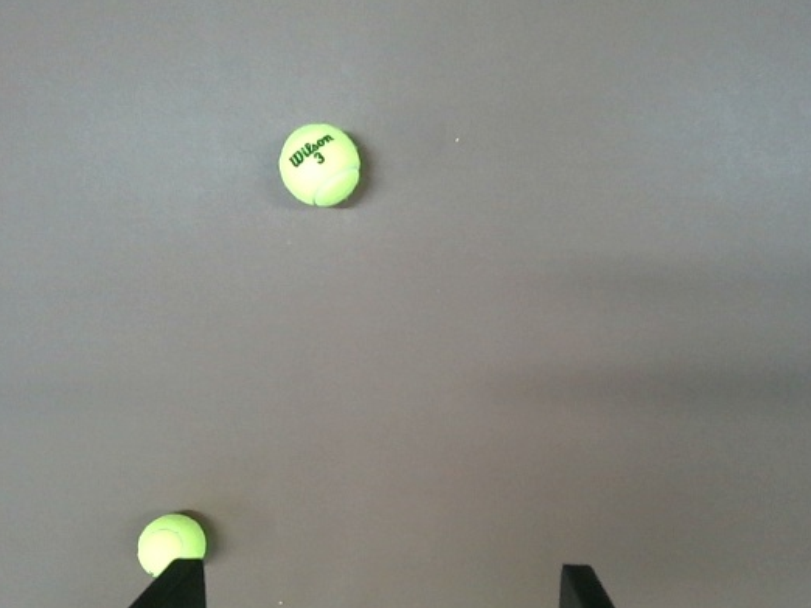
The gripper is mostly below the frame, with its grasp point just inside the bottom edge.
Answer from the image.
Prompt: Estimate the straight-line distance from the gripper tips to the ball located at [317, 162]. In m, please.
Response: 0.413

